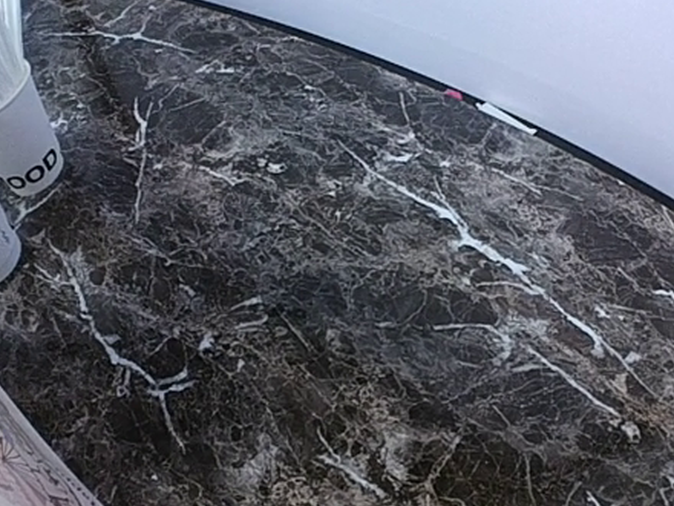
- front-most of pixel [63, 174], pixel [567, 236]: pixel [567, 236]
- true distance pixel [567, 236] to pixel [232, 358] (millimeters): 275
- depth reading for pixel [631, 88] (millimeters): 396
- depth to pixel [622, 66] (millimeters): 388
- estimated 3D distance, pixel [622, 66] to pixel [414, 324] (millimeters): 287
